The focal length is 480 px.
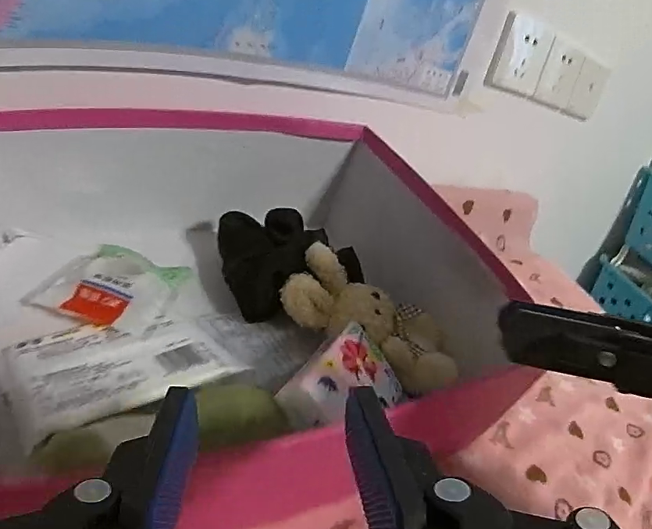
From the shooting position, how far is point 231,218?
0.337 metres

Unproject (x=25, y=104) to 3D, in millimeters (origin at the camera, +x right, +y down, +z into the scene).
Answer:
(-200, -111, 266)

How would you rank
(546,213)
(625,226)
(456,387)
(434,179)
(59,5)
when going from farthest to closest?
(625,226) → (546,213) → (434,179) → (59,5) → (456,387)

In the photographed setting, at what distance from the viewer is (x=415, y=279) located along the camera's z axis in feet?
1.148

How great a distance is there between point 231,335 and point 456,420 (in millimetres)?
142

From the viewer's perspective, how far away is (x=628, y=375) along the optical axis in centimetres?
13.2

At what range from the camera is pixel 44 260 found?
292mm

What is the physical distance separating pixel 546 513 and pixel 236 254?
27.9 cm

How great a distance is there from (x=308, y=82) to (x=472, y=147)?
0.232 meters

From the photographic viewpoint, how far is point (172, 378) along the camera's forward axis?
22.5cm

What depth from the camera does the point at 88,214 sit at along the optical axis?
314 millimetres

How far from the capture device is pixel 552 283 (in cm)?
54.0

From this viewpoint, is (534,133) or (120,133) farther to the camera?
(534,133)

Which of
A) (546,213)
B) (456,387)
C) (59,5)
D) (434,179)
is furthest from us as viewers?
(546,213)

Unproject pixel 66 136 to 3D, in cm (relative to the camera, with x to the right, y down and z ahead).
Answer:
(-16.4, -8.4, 26.9)

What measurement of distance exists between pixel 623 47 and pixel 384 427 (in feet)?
2.284

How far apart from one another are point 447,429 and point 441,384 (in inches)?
2.16

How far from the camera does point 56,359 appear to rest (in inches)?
8.64

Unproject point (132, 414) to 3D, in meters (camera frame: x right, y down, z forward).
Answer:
(-0.086, 0.068, 0.196)

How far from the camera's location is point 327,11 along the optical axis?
13.19 inches

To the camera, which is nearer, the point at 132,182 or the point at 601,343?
the point at 601,343

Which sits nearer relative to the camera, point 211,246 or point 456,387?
point 456,387

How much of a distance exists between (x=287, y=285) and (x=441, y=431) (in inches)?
4.76
